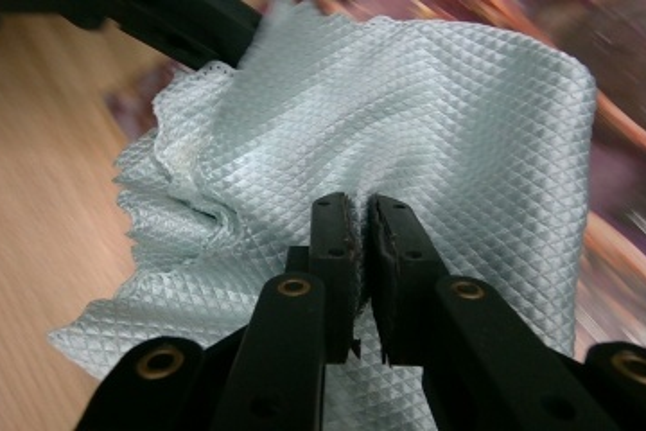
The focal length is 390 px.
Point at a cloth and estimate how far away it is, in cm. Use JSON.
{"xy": [447, 135], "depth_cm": 10.3}
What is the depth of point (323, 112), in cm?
10.3
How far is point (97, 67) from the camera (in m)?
0.13
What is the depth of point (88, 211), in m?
0.12
